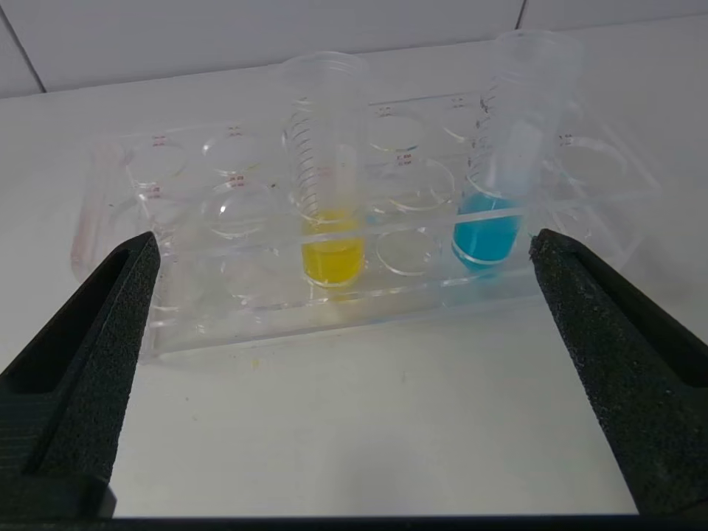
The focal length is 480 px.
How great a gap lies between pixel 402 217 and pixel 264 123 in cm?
13.3

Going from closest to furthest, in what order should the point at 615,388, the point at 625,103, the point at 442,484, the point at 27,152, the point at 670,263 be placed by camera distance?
the point at 615,388
the point at 442,484
the point at 670,263
the point at 27,152
the point at 625,103

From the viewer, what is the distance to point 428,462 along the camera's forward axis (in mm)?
209

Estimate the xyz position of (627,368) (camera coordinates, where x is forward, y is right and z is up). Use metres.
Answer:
(0.087, 0.047, -0.018)

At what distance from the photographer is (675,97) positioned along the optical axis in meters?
0.376

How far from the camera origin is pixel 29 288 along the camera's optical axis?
0.829ft

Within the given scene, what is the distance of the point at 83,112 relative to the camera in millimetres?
351

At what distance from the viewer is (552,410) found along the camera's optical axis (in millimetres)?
225

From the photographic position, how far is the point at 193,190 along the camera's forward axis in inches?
11.86

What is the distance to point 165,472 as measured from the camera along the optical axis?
199 mm

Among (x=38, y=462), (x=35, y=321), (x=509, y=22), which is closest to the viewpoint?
(x=38, y=462)

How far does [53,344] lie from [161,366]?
161 mm

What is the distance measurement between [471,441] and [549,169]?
0.630ft

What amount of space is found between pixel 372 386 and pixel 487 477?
0.201ft

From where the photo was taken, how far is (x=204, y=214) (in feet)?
0.943

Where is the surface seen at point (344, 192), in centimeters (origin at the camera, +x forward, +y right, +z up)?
(19.9, -0.4, 3.0)

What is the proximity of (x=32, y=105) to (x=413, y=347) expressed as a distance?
1.151ft

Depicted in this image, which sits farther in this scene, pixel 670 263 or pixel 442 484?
pixel 670 263

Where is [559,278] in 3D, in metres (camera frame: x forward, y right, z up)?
(0.112, 0.046, -0.003)

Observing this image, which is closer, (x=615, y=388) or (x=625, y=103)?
(x=615, y=388)

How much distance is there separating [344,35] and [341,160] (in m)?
0.245

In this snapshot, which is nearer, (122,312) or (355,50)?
(122,312)

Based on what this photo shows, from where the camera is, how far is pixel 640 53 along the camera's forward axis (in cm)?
41.3
